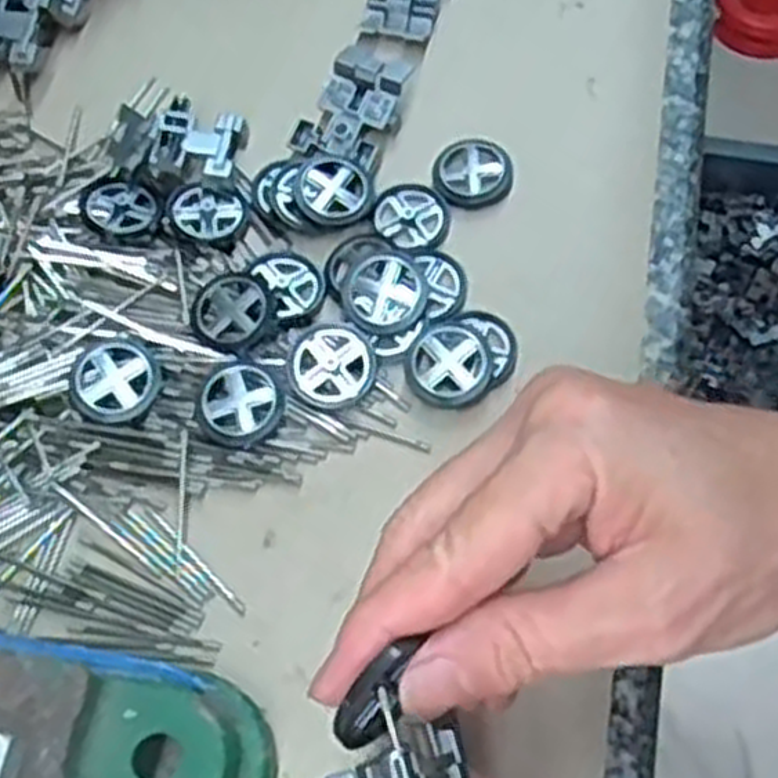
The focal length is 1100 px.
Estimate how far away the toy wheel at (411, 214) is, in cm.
37.7
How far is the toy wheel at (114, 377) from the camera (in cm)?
34.3
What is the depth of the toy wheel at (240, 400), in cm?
34.0
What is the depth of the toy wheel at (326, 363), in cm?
34.6
